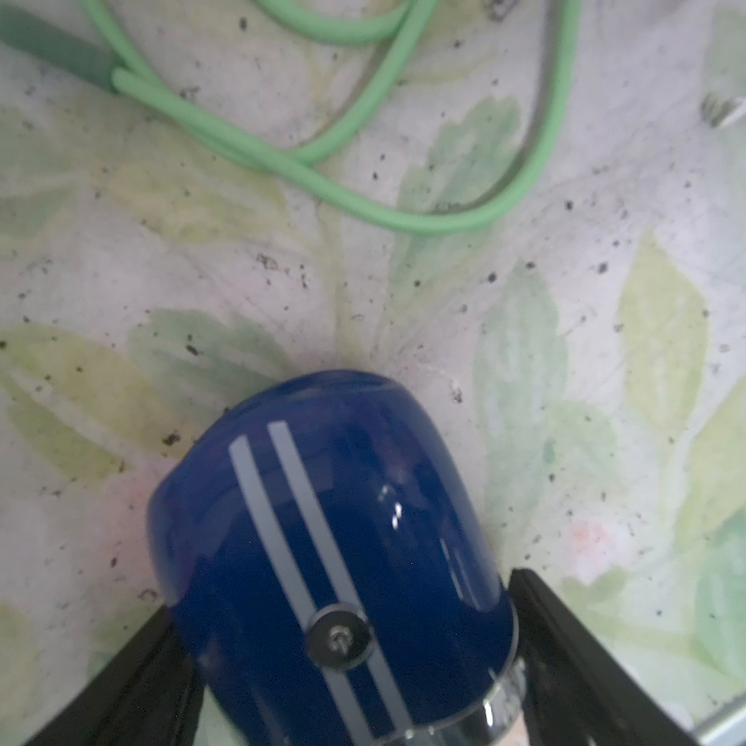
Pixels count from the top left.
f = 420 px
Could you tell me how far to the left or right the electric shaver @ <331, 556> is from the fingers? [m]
Left 0.006 m
